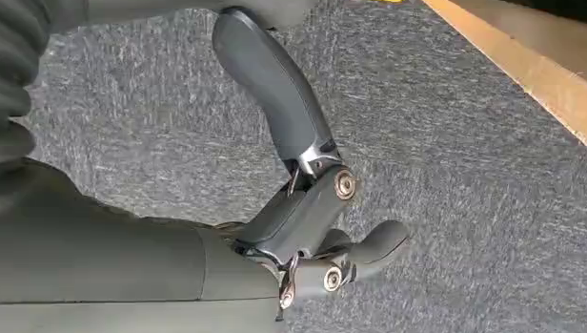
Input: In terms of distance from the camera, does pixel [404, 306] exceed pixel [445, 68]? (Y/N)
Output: Y
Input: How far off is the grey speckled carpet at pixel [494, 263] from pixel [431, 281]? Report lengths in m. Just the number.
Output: 0.153
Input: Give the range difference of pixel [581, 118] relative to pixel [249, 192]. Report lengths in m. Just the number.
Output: -0.815
